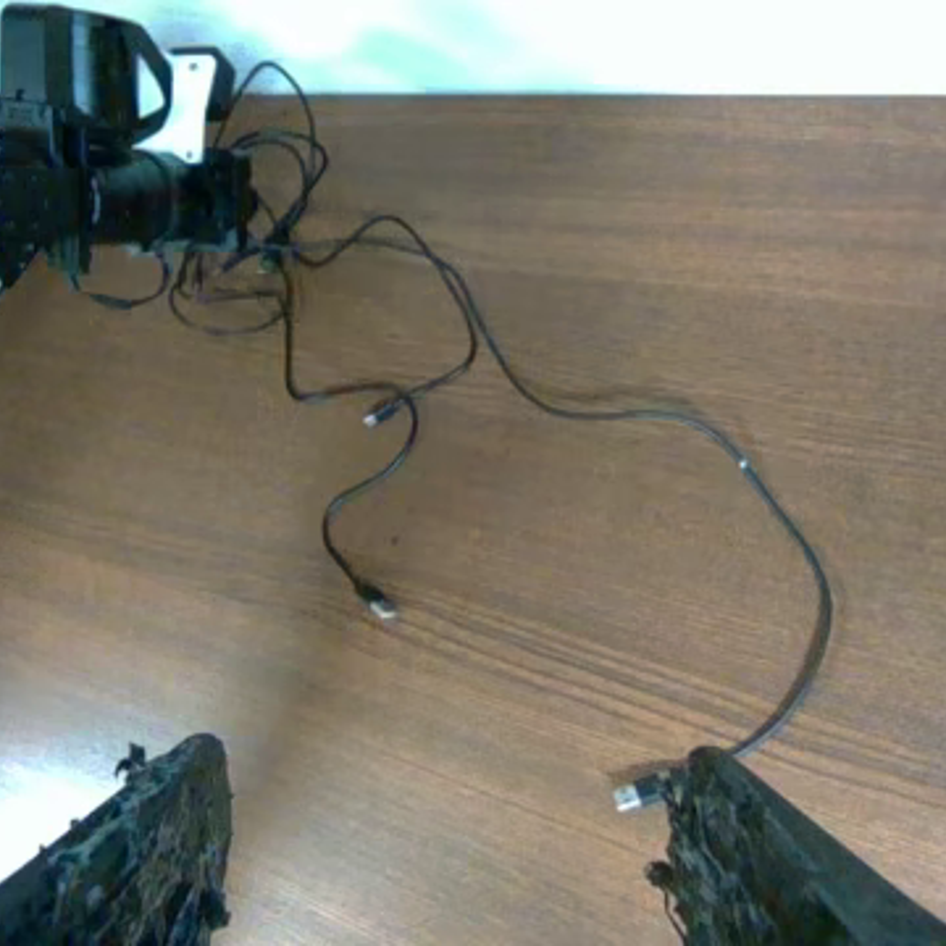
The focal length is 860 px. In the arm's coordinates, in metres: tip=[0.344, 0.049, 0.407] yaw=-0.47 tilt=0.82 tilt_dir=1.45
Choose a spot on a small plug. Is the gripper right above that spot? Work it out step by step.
Small plug: at (645, 792)
Going straight down, the gripper lands at: (721, 766)
Offset right in the image ~ -0.043 m
Offset up in the image ~ -0.015 m
Image right, in the arm's axes = (cos(yaw), sin(yaw)) = (cos(-0.47), sin(-0.47)) = (0.892, -0.453)
Image up, in the arm's axes = (-sin(yaw), cos(yaw)) = (0.453, 0.892)
Move = offset right * image right + offset up * image up = -0.043 * (0.892, -0.453) + (-0.015) * (0.453, 0.892) = (-0.045, 0.006) m
Goal = tip + move = (0.344, 0.049) + (-0.045, 0.006) = (0.299, 0.055) m
Length of the move = sqrt((-0.045)**2 + 0.006**2) = 0.045 m
Lined up (within 0.02 m)? 0.045 >= 0.02, so no
